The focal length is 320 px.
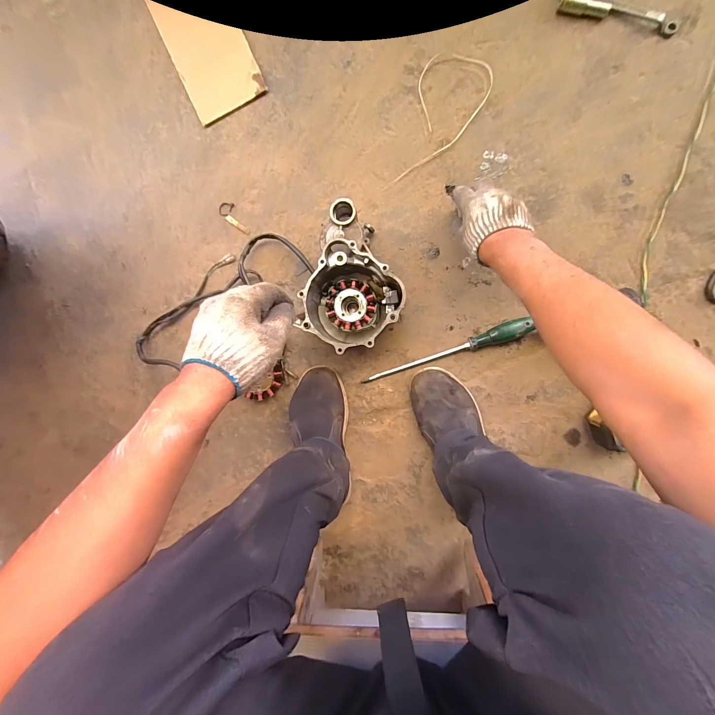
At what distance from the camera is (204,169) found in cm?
60.2

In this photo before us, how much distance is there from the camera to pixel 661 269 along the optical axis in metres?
0.548

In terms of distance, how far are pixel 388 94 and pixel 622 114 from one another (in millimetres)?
396

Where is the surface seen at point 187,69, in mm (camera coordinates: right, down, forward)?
(-308, -522, 588)

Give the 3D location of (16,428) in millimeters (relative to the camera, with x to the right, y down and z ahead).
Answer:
(-704, 146, 668)

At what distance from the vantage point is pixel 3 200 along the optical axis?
2.044 feet

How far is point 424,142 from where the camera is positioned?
0.568 m

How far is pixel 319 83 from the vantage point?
1.891ft

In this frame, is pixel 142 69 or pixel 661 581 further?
pixel 142 69

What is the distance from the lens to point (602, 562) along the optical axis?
0.160 metres

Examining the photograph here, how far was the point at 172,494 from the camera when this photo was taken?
27.0cm

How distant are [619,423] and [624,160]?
1.731ft

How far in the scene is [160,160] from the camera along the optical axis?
0.612 meters

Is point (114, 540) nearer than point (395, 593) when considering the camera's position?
Yes

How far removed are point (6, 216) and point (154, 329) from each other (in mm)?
364

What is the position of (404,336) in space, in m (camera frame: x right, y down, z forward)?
(0.086, -0.038, 0.590)

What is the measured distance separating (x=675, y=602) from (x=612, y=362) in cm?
20.5

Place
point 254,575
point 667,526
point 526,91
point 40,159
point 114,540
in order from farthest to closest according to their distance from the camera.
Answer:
point 40,159, point 526,91, point 254,575, point 114,540, point 667,526

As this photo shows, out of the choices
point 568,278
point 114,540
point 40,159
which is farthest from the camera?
point 40,159

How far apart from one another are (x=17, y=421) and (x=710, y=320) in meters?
1.325

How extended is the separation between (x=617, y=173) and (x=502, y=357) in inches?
14.36

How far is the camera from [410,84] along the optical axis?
560 millimetres

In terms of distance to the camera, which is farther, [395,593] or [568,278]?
[395,593]
